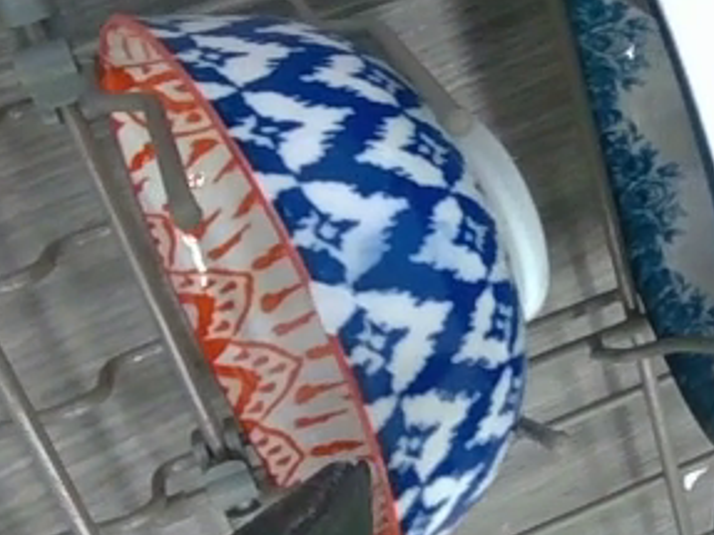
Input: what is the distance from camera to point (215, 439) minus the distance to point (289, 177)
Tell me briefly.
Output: Point (215, 439) sits deeper in the scene than point (289, 177), by 9.9cm.
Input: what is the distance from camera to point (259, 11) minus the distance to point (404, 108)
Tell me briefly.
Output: Point (259, 11) sits deeper in the scene than point (404, 108), by 9.1cm.
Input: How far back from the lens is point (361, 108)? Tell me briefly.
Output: Relative to the camera, point (361, 108) sits at a depth of 17.4cm.
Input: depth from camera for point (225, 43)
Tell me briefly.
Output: Seen from the camera, point (225, 43) lies at a depth of 17.8cm.
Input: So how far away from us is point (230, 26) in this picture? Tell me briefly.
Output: Relative to the camera, point (230, 26) sits at a depth of 18.7cm.
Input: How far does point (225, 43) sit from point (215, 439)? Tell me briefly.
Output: The Euclidean distance from point (215, 439) to point (225, 43) measures 11.2cm.
